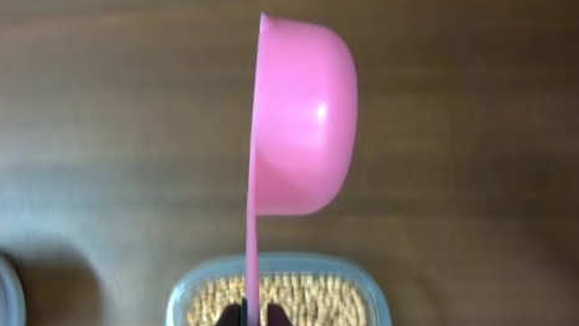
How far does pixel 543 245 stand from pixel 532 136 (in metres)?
0.10

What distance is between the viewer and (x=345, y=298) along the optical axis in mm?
309

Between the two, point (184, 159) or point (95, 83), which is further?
point (95, 83)

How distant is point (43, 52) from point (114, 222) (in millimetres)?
226

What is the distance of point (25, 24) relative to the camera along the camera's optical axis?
454mm

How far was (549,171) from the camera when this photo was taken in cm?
36.8

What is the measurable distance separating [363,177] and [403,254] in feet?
0.25

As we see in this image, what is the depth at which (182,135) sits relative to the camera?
0.40 meters

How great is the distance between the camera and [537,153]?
1.223ft

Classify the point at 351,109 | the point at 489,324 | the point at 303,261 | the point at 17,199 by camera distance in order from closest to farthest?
the point at 351,109, the point at 303,261, the point at 489,324, the point at 17,199

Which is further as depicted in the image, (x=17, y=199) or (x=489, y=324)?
(x=17, y=199)

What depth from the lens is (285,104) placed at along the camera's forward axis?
0.11m

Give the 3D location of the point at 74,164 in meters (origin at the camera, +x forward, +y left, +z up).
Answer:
(0.399, 0.224, -0.002)

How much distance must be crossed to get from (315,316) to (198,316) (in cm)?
8.9

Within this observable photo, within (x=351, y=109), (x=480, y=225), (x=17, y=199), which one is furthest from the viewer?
(x=17, y=199)

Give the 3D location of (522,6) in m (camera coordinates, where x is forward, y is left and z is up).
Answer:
(0.414, -0.227, 0.152)

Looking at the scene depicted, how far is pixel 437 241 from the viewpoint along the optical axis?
0.36 m

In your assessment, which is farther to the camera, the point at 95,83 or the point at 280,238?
the point at 95,83

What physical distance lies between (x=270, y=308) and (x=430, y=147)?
1.070 feet

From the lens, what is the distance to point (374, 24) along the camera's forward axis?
0.42 metres

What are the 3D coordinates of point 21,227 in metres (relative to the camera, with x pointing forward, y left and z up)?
(0.384, 0.274, -0.066)

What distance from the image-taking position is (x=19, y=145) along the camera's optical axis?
16.14 inches

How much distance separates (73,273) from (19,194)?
0.355ft
